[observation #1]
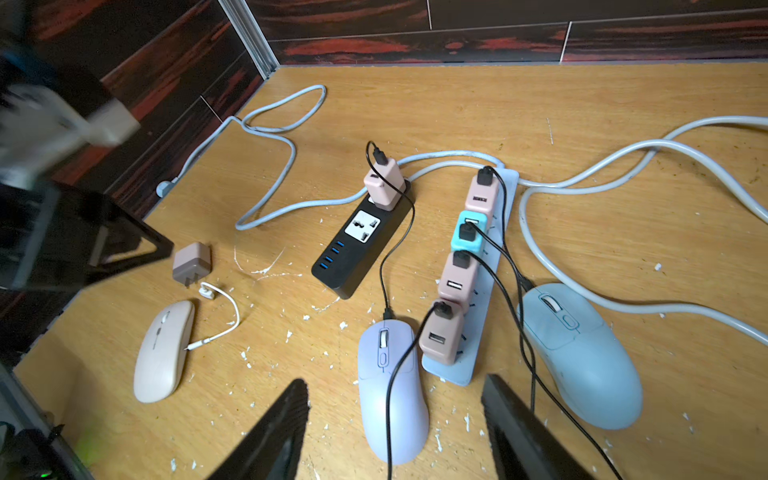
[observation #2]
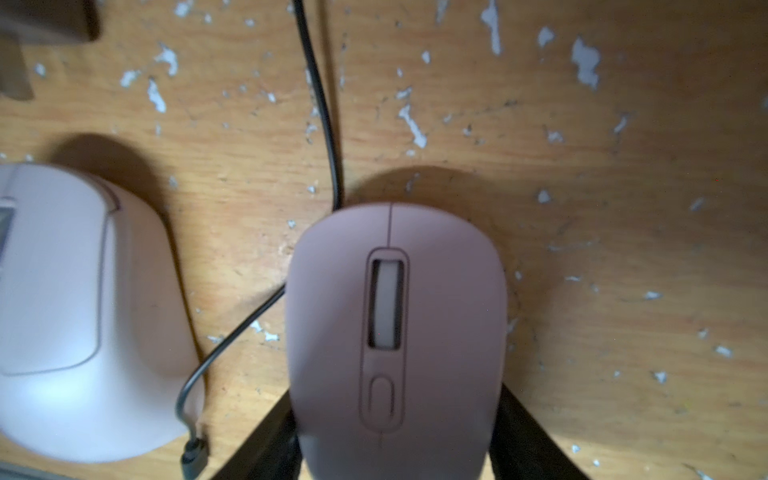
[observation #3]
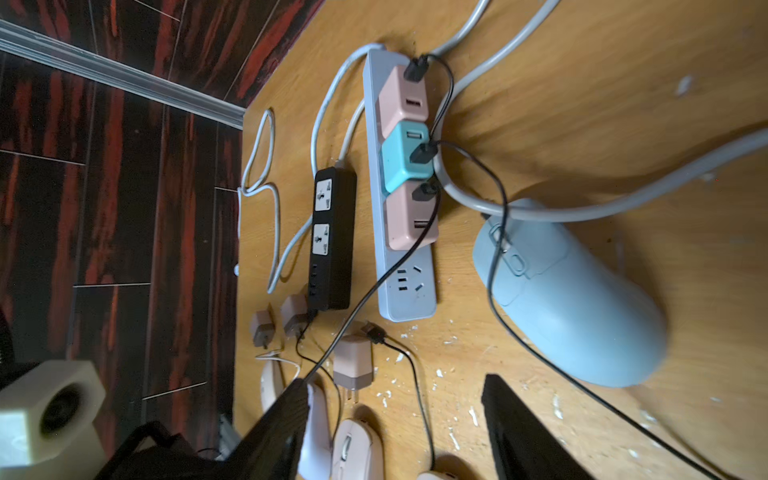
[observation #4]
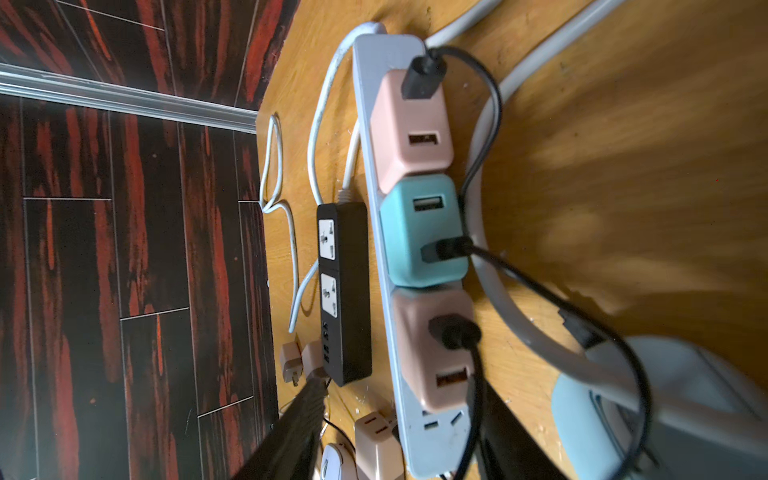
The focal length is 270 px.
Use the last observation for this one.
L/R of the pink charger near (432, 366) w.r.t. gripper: Right
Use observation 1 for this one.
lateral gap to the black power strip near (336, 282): 64 mm left
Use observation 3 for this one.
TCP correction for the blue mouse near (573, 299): 89 mm right, 0 mm up
